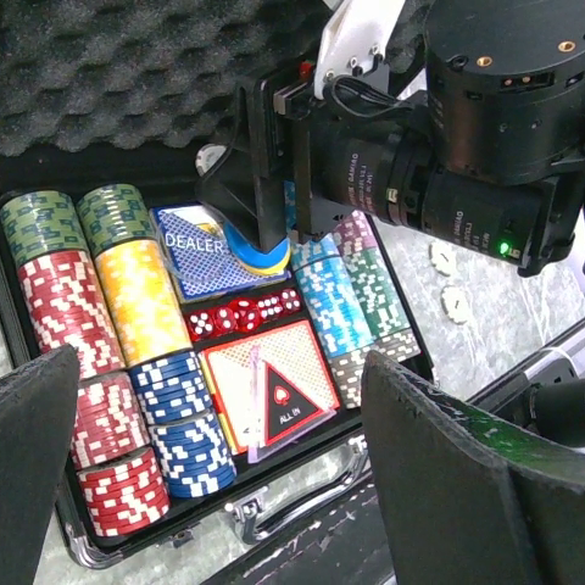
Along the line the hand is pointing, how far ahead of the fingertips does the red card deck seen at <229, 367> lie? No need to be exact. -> Approximately 0.09 m.
